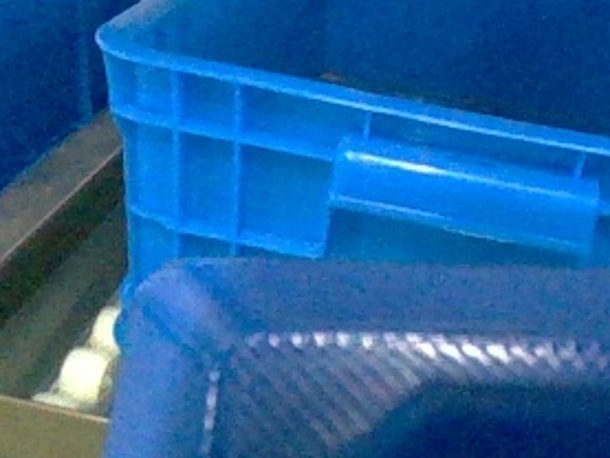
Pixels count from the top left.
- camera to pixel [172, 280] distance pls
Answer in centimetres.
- 11.8 cm or so.
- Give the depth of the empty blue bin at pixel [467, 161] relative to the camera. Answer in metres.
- Estimated at 0.344 m.
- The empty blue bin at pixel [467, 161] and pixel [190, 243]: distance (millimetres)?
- roughly 135 mm
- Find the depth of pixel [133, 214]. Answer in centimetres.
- Approximately 41.0 cm.
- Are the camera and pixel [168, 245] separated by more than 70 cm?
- no
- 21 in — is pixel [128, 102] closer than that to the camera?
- yes
